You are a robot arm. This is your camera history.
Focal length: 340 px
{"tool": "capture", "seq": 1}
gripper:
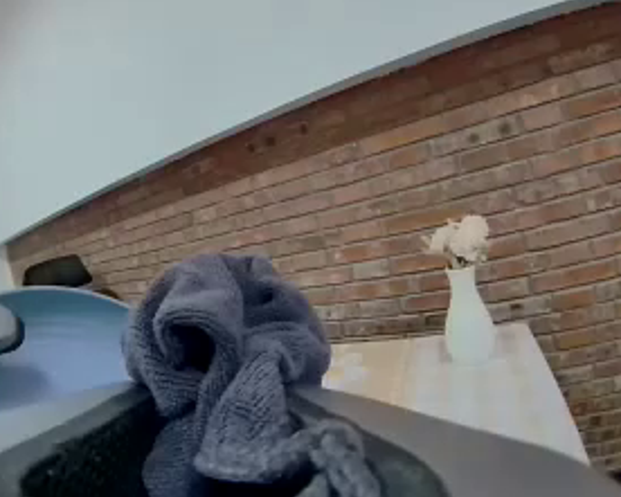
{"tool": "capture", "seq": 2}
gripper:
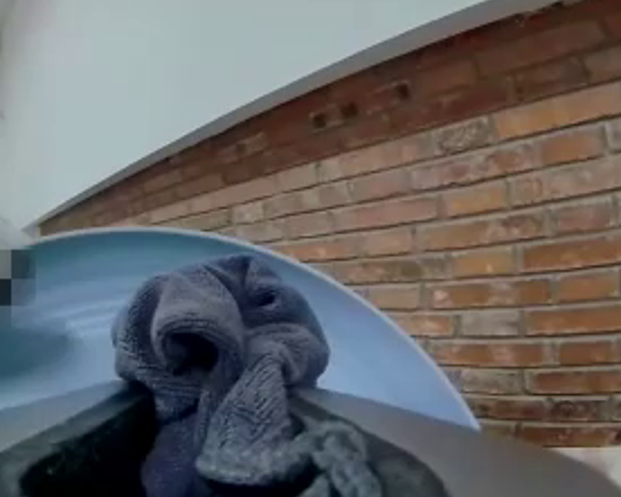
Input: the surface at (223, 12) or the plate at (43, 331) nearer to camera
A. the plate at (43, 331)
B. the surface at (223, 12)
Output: A.
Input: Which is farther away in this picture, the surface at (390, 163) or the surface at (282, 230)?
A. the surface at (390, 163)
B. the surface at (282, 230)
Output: B.
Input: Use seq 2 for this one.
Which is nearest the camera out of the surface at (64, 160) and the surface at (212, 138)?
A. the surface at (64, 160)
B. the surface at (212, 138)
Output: B.
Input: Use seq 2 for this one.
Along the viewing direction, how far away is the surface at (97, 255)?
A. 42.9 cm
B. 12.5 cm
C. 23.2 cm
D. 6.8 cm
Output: B.
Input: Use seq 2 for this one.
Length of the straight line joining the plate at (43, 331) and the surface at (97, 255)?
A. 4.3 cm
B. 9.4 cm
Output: A.
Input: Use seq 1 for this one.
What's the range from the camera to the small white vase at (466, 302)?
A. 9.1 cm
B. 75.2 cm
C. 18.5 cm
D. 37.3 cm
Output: B.
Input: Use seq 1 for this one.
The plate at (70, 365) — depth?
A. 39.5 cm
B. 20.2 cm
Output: B.
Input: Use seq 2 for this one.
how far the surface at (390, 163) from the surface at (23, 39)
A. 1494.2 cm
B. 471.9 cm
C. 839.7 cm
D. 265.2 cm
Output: D.
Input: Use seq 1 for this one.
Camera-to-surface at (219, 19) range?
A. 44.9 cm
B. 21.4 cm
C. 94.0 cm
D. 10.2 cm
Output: C.
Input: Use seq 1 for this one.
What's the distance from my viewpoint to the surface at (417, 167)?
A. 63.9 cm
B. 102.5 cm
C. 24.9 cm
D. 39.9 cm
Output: B.
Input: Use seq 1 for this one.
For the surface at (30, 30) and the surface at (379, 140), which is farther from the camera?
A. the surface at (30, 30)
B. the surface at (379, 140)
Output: A.
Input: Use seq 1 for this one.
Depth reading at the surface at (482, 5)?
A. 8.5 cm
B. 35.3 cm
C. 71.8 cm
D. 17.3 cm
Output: C.
